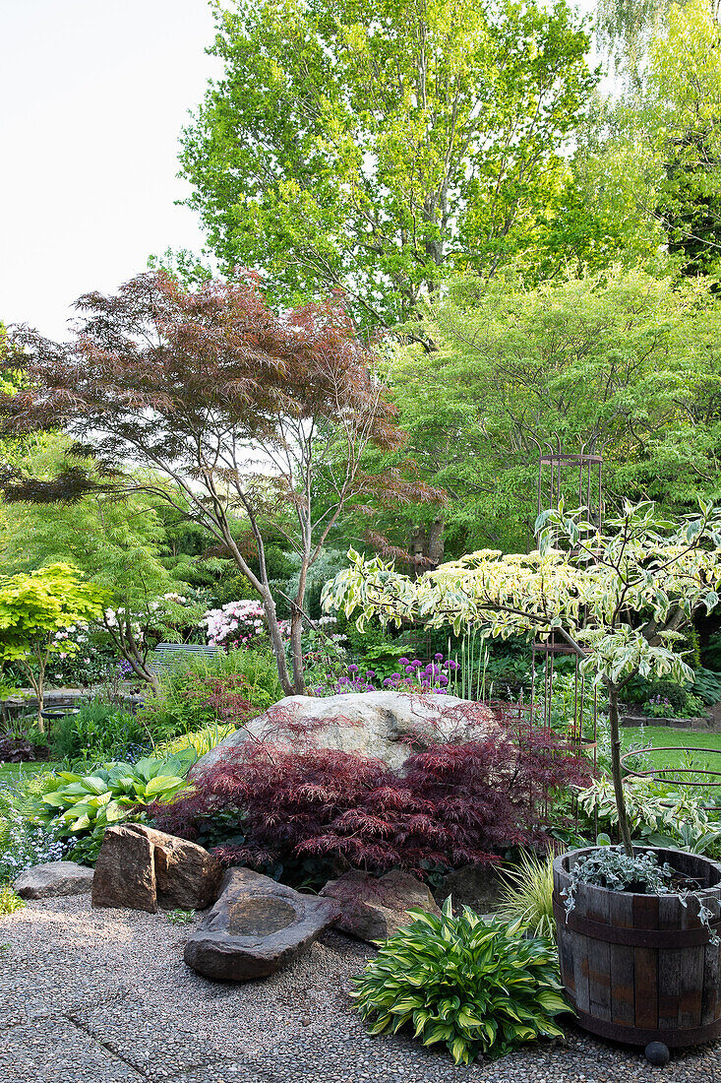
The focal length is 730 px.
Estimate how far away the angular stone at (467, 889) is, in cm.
387.5
